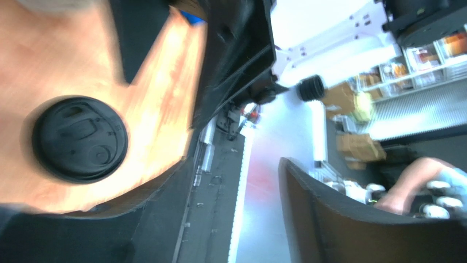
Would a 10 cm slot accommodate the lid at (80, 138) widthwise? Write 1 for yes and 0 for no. 1
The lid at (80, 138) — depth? 21.5 cm
